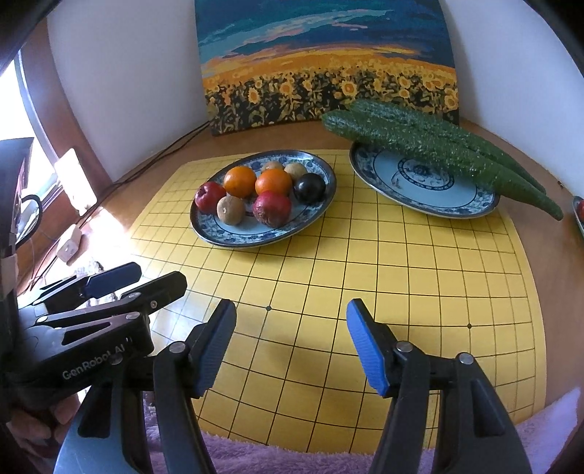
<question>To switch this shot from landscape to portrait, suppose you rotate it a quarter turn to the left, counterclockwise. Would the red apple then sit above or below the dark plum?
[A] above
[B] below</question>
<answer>B</answer>
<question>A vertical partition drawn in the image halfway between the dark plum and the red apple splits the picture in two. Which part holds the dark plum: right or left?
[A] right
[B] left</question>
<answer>A</answer>
